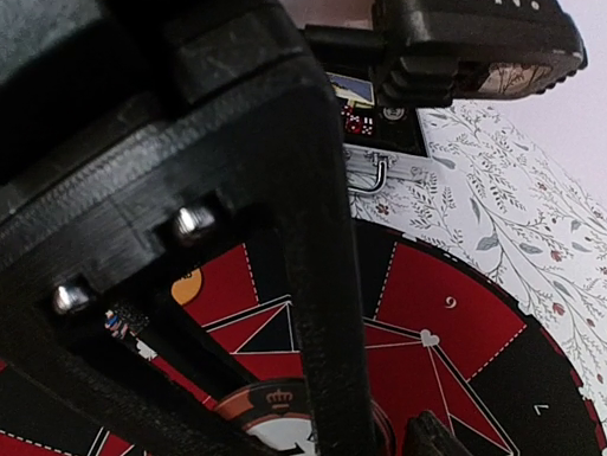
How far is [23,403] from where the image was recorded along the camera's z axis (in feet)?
0.693

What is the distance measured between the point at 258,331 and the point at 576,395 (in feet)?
0.881

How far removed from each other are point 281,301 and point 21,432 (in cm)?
21.4

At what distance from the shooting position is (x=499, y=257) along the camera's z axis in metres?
0.364

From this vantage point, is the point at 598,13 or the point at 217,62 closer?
the point at 217,62

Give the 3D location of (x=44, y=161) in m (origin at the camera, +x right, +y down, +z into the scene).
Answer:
(-0.034, -0.009, 0.045)

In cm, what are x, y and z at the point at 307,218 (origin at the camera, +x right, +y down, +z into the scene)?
(0.0, -0.1, 5.1)

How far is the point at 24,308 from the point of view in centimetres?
4.5

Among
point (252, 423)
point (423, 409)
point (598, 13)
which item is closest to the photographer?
point (252, 423)

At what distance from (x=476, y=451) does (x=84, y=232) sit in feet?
0.922

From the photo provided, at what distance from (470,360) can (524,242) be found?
0.172m

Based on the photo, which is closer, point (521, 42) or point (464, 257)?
point (521, 42)

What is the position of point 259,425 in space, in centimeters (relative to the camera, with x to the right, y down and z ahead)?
(-0.8, 3.6, 6.6)

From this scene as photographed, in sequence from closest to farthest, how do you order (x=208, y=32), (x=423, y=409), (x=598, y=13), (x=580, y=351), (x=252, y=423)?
(x=208, y=32) → (x=252, y=423) → (x=423, y=409) → (x=580, y=351) → (x=598, y=13)

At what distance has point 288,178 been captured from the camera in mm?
50

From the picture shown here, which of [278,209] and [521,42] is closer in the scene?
[278,209]

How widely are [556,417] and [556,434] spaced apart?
0.58 inches

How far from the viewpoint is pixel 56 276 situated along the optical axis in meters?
0.046

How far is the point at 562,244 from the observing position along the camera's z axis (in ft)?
1.284

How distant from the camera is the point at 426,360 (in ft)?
0.915

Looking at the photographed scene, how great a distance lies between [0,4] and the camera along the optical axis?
0.031m

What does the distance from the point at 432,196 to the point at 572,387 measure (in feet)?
0.787

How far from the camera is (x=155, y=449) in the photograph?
5.4 centimetres
